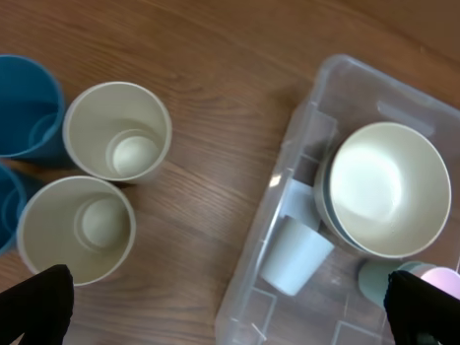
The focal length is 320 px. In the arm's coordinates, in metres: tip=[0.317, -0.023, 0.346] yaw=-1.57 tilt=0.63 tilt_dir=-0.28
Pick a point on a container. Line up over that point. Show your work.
Container: pixel (326, 316)
Going straight down, the gripper lands at: (180, 229)
Gap right in the image ≈ 0.214 m
Gap up in the image ≈ -0.125 m
Image right, in the arm's axes = (cos(yaw), sin(yaw)) = (cos(-1.57), sin(-1.57)) = (0.001, -1.000)
Image up, in the arm's axes = (-sin(yaw), cos(yaw)) = (1.000, 0.001)
Move = gap right × image right + gap up × image up = 0.214 × (0.001, -1.000) + (-0.125) × (1.000, 0.001) = (-0.125, -0.214) m
New position = tip + move = (0.317, -0.023) + (-0.125, -0.214) = (0.192, -0.237) m
Length of the move = √((-0.125)² + (-0.214)²) = 0.248 m
Lined up before the move (within 0.02 m)? 0.248 ≥ 0.02, so no
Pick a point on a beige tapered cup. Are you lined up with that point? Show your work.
Beige tapered cup: pixel (116, 123)
Going straight down, the gripper lands at: (180, 229)
Gap right in the image ≈ -0.084 m
Gap up in the image ≈ 0.128 m
Image right, in the arm's axes = (cos(yaw), sin(yaw)) = (cos(-1.57), sin(-1.57)) = (0.001, -1.000)
Image up, in the arm's axes = (-sin(yaw), cos(yaw)) = (1.000, 0.001)
Move = gap right × image right + gap up × image up = -0.084 × (0.001, -1.000) + 0.128 × (1.000, 0.001) = (0.128, 0.084) m
New position = tip + move = (0.317, -0.023) + (0.128, 0.084) = (0.445, 0.061) m
Length of the move = √(0.128² + 0.084²) = 0.153 m
Lined up (within 0.02 m)? 0.153 ≥ 0.02, so no
